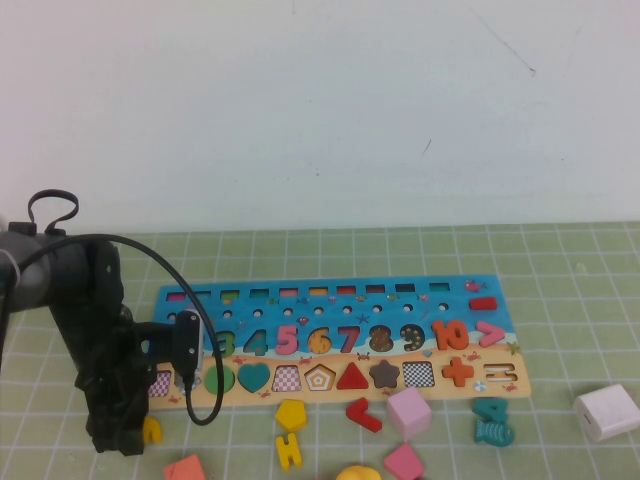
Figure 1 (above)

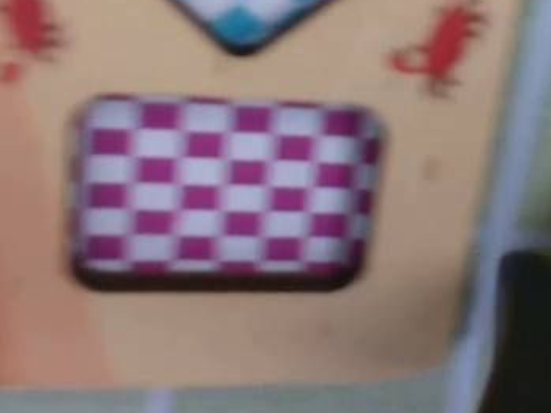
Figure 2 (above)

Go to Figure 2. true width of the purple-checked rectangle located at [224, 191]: 24 mm.
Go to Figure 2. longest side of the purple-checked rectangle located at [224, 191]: 35 mm.
